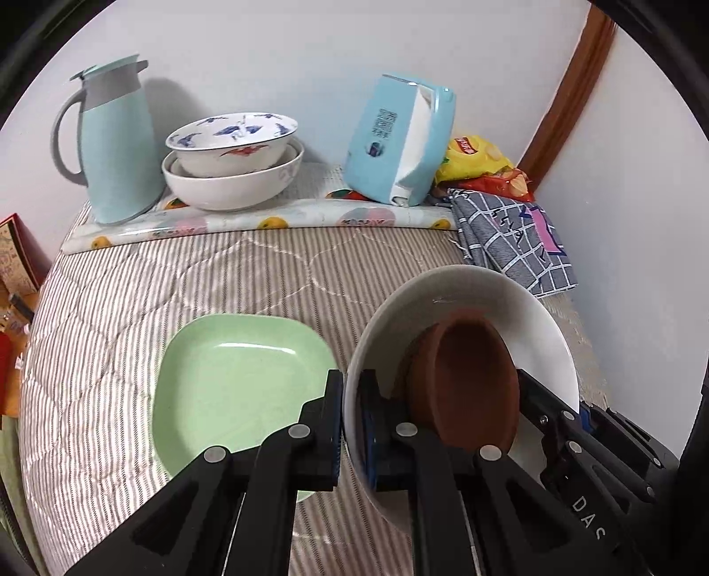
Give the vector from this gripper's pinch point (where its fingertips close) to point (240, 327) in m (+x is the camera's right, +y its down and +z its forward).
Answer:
(-0.088, -0.019, 0.079)

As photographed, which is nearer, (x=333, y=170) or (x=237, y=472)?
(x=237, y=472)

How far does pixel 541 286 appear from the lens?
0.390 metres

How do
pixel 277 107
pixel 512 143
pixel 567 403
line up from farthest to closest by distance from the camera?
pixel 512 143 → pixel 277 107 → pixel 567 403

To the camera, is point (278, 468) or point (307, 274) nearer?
point (278, 468)

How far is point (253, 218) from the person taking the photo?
30.5 centimetres

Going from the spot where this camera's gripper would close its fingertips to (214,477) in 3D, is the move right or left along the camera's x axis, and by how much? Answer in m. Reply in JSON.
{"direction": "left", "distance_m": 0.035}

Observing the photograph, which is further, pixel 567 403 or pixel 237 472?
pixel 567 403

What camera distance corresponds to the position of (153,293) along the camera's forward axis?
24.2 cm

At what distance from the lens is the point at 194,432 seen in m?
0.175

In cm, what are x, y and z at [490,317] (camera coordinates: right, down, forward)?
(7.7, 0.5, 13.4)

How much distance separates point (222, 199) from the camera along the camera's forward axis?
27.1 centimetres

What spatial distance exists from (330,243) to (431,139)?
7.10 inches

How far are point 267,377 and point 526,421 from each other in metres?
0.191

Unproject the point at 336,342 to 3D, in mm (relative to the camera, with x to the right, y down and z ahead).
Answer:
(-12, 34, 262)

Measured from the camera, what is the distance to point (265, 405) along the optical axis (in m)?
0.203

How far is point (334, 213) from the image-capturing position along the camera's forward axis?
333 millimetres

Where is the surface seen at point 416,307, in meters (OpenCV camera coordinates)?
(0.029, 0.000, 0.115)

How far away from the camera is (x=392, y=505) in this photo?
7.5 centimetres

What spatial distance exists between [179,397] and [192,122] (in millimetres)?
416

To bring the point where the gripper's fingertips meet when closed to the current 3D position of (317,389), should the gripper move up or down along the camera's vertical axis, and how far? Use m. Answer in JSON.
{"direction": "down", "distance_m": 0.030}

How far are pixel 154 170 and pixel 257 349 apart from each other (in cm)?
31.9

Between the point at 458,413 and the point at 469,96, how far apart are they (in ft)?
1.890

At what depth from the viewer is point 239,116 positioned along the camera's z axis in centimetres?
32.6

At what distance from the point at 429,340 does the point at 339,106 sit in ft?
1.487

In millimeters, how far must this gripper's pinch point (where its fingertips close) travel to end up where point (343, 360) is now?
124

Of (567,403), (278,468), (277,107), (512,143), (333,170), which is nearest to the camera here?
(278,468)
